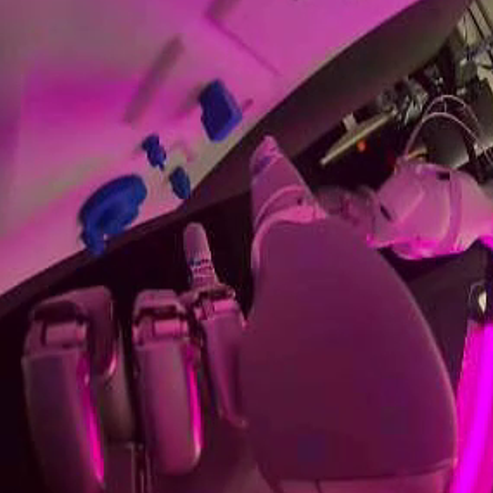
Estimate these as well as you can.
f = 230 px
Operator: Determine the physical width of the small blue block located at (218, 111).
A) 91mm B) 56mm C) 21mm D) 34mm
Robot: C
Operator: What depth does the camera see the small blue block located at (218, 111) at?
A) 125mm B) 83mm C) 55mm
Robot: A
